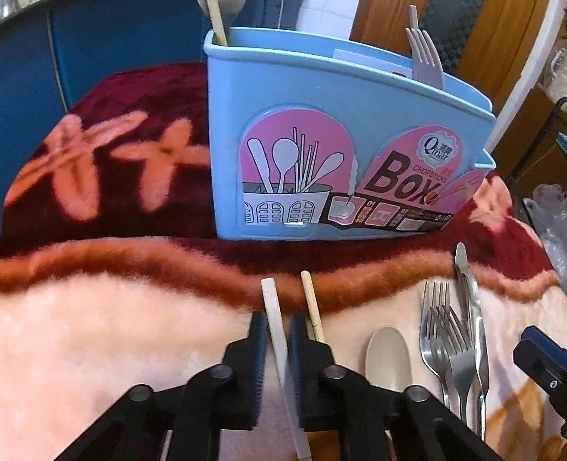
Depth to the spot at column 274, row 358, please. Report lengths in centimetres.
11
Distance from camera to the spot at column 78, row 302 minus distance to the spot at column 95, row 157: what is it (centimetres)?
-7
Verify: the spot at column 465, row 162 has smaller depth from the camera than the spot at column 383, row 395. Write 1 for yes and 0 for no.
0
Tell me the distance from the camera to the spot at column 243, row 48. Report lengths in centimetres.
8
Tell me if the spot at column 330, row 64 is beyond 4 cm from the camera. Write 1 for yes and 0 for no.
1
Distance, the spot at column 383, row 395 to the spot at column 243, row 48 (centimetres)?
12
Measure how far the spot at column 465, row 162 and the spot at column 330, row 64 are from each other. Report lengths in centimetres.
10
